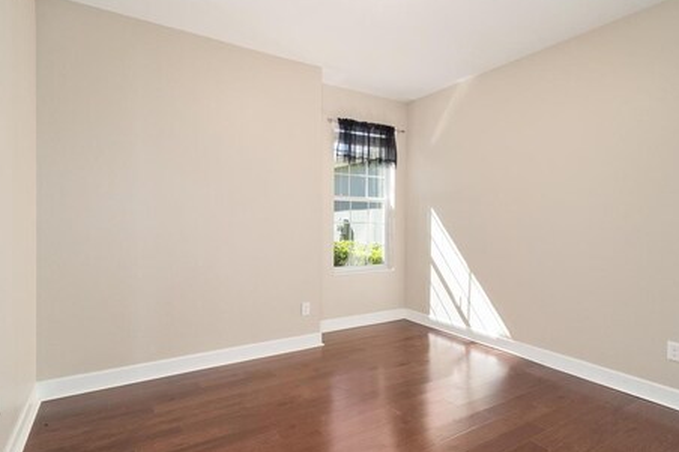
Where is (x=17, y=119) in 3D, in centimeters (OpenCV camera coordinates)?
(-171, -57, 225)

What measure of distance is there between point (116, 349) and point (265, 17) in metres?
2.65

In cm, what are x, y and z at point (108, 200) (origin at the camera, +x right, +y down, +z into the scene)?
(-163, -18, 295)

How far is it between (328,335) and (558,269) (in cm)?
232

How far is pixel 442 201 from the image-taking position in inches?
167

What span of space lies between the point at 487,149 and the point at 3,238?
11.8 ft

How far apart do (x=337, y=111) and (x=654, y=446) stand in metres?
3.83

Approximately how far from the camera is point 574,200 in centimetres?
294

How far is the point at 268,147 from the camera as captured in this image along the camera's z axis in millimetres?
3565

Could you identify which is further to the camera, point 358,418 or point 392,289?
point 392,289

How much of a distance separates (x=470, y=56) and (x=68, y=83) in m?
3.12

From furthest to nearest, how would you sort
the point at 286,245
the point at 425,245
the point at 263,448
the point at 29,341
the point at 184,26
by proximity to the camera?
the point at 425,245 > the point at 286,245 > the point at 184,26 > the point at 29,341 > the point at 263,448

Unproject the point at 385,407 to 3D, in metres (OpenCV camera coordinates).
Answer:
(0.31, 1.18, 2.51)

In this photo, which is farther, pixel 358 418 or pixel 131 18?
pixel 131 18

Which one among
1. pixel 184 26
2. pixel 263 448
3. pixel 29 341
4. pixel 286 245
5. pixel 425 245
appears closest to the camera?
pixel 263 448

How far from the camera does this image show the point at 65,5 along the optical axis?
281 centimetres

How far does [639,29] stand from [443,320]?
122 inches

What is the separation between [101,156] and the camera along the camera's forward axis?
2.92 metres

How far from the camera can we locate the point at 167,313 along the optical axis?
3.14 m

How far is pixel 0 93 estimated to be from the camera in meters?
1.91

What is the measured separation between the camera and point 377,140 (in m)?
4.52

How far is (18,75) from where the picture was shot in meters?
2.29

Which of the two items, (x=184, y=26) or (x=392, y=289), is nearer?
(x=184, y=26)
